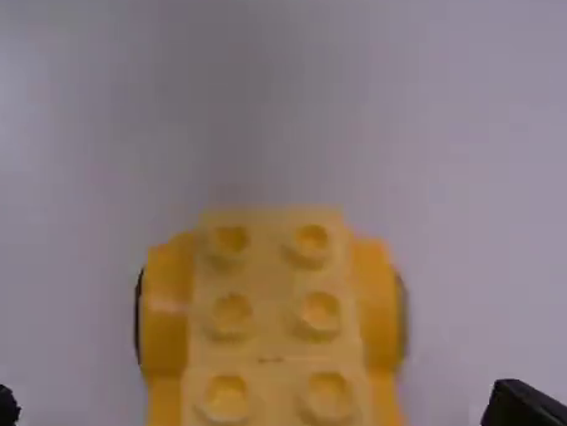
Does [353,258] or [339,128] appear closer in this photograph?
[353,258]

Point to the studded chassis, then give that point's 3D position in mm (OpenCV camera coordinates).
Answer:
[274, 338], at (-2, 23, 90)

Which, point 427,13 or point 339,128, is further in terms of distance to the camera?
point 427,13

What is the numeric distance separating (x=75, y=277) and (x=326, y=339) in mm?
93

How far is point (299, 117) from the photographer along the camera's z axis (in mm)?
207

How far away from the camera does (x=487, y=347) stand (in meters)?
0.138

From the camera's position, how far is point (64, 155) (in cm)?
18.7

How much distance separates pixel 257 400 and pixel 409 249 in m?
0.093

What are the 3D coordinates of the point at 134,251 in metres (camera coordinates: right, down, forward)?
(-0.048, 0.013, 0.156)

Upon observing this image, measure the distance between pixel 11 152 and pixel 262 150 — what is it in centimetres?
9.9

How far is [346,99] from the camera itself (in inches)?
8.57

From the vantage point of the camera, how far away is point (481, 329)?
14.2 cm

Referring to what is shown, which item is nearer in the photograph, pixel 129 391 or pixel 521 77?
pixel 129 391

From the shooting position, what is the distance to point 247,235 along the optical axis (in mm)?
106

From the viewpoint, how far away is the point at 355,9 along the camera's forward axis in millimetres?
277

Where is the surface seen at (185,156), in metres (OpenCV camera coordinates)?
(-0.038, -0.022, 0.189)

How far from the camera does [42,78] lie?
0.731 ft

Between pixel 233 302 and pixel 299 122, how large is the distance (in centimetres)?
12.4
